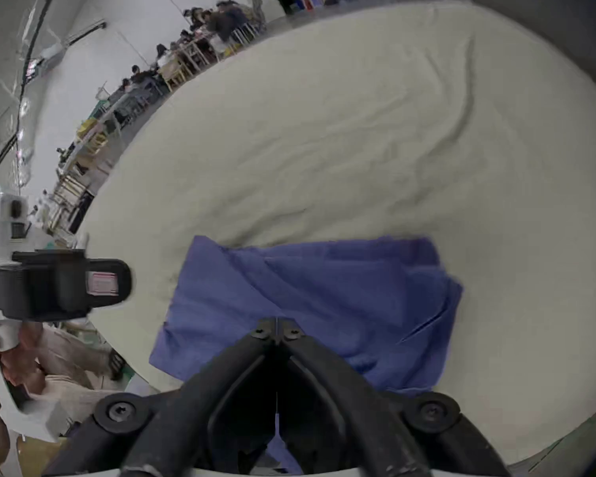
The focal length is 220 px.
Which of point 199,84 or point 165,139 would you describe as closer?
point 165,139

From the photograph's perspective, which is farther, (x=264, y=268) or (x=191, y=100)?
(x=191, y=100)

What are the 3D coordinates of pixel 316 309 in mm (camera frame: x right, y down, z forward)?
(18, 67, 205)

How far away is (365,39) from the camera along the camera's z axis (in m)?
0.464

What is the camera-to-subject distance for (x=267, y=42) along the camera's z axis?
0.857m

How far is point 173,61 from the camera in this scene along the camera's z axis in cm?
339.5

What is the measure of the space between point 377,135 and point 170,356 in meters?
0.353

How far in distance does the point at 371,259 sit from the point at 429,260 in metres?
0.054

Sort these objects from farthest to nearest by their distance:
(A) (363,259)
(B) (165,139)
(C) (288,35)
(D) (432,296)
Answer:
(C) (288,35)
(B) (165,139)
(A) (363,259)
(D) (432,296)

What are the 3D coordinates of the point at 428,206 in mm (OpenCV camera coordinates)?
(137, -31, 210)

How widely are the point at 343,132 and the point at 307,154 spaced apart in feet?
0.214

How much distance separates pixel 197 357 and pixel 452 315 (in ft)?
0.702

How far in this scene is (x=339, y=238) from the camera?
0.233 meters

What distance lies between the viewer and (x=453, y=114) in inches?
9.61

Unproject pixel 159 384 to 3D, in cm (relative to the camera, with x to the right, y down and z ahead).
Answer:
(-17.9, 20.3, 22.5)

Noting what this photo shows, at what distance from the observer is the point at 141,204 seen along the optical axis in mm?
482

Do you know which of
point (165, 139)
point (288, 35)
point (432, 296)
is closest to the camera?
point (432, 296)

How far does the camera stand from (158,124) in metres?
0.858

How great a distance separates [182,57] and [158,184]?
5635mm

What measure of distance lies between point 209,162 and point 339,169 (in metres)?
0.287

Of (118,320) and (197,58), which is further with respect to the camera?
(197,58)

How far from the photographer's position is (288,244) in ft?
0.821

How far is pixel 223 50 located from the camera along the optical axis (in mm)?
3318
